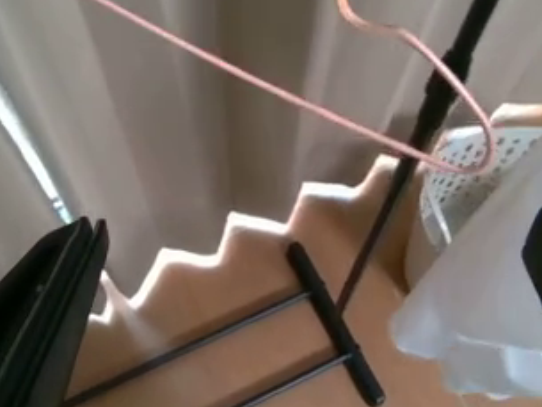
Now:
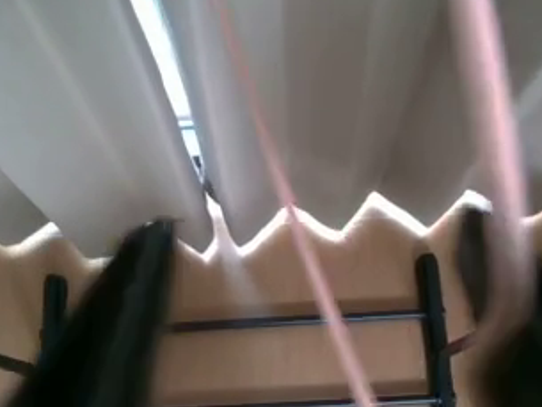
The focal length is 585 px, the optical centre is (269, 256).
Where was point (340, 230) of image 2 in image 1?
[214, 254]
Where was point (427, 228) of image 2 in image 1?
[285, 225]
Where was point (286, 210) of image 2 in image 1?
[163, 253]
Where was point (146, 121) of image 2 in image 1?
[15, 201]
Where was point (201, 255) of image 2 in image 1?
[100, 317]
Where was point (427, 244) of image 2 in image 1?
[290, 237]
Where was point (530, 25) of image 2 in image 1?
[287, 28]
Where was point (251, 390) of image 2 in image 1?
out of view
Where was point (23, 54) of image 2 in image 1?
out of view
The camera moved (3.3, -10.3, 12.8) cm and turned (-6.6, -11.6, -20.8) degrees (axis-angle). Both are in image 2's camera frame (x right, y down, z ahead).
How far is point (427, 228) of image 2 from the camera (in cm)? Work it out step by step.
Same point in image 1: (285, 225)
Lens distortion: small
Without the rotation = (285, 225) rotated by (6.6, 11.6, 20.8) degrees = (427, 186)
Disparity in y = 186 - 228 = -42 px
Pixels from centre = 186 - 256 = -70 px
Depth = (focal length · move down - pixels from centre · move ahead) / disparity = (585 · (-10.3) - (-70) · 12.8) / (-42) = (-6025.5 - (-896)) / (-42) = -5129.5 / (-42) = 122.1 cm
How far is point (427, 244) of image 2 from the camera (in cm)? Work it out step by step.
Same point in image 1: (290, 237)
Lens distortion: small
Without the rotation = (290, 237) rotated by (6.6, 11.6, 20.8) degrees = (428, 200)
Disparity in y = 200 - 244 = -44 px
Pixels from centre = 200 - 256 = -56 px
Depth = (focal length · move down - pixels from centre · move ahead) / disparity = (585 · (-10.3) - (-56) · 12.8) / (-44) = (-6025.5 - (-716.8)) / (-44) = -5308.7 / (-44) = 120.7 cm
